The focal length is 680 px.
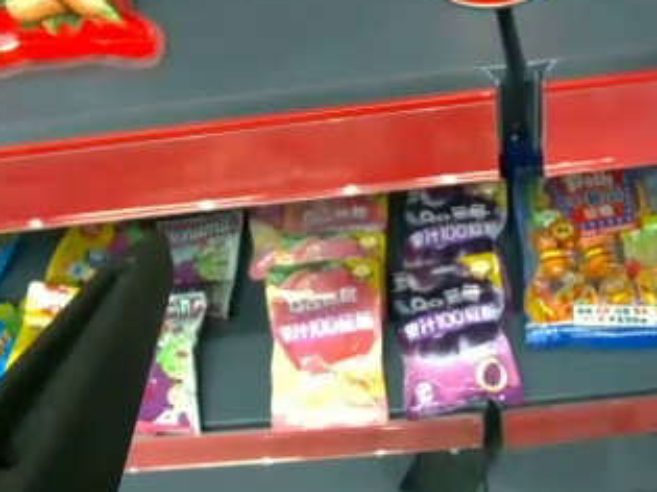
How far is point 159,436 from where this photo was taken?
680mm

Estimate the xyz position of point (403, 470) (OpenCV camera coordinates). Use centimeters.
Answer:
(11.1, 33.0, 97.8)

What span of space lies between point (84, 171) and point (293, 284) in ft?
1.275

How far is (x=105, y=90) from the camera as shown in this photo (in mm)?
314

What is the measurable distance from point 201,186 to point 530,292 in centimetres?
41.9

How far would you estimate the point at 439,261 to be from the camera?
0.690 meters

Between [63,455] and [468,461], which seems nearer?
[63,455]

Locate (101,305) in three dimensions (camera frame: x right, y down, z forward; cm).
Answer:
(-3.4, 0.9, 10.5)

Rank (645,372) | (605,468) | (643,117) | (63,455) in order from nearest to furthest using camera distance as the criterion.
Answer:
(63,455) < (643,117) < (645,372) < (605,468)

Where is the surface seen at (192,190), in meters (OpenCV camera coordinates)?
(-0.059, -0.024, 0.308)

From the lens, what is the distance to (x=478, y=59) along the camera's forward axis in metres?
0.278

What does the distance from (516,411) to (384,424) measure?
12.4 cm

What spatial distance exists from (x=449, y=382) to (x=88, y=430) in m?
0.561

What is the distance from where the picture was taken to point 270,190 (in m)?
0.302

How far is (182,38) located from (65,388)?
26.0cm

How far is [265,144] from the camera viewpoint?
28.9cm

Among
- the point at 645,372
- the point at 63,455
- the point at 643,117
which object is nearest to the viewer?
the point at 63,455

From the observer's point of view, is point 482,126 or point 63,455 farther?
point 482,126

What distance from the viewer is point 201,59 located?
311 millimetres

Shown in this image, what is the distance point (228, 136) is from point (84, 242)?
1.869 ft

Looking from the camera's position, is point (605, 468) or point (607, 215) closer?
point (607, 215)

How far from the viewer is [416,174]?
0.288 meters

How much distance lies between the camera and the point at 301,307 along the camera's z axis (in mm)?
680
